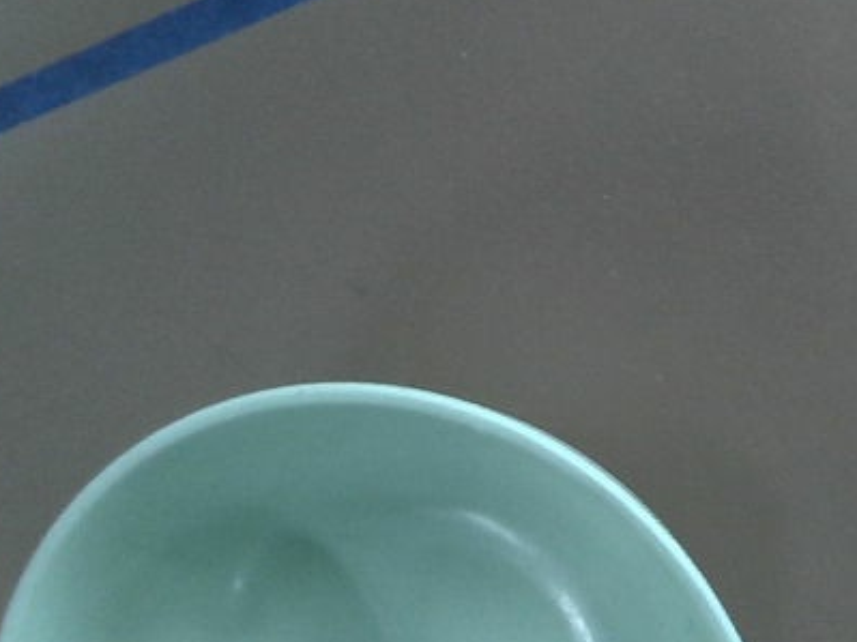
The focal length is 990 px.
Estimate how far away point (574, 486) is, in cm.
17.7
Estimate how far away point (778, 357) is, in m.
0.20
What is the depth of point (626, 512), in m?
0.17
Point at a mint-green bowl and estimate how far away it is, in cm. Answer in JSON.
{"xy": [340, 604], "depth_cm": 20.6}
